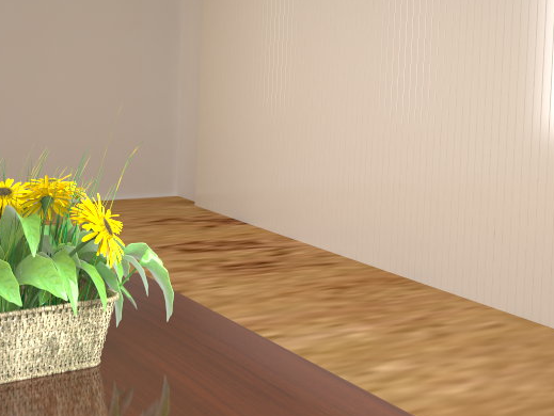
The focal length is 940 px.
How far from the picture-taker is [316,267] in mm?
5119

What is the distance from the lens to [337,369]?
3530mm

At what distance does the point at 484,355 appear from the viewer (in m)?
3.70

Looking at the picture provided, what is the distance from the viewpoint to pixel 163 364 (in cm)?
120

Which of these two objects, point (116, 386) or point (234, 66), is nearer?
point (116, 386)

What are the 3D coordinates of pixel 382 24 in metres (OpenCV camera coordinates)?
(0.56, -0.98, 4.95)

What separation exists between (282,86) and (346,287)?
1647mm

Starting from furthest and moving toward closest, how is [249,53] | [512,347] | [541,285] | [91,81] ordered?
[91,81] → [249,53] → [541,285] → [512,347]

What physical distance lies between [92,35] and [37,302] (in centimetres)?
592

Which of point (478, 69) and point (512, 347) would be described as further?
point (478, 69)

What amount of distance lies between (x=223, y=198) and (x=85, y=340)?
5414 mm

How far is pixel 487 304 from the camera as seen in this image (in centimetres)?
442

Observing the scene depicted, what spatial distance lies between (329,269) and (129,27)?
2854 millimetres

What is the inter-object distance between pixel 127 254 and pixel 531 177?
317cm

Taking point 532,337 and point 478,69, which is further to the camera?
point 478,69

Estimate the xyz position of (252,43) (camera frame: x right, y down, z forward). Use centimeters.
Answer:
(-16, -107, 614)

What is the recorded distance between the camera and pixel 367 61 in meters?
5.09

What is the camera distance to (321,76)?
18.0 ft

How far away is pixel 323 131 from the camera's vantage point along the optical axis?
5492mm

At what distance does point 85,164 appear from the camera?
6.99 metres

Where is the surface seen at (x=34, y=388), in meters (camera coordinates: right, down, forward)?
(-0.26, 0.20, 1.12)

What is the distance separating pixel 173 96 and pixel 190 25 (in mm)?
566

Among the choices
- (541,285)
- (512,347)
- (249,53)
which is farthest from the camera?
(249,53)
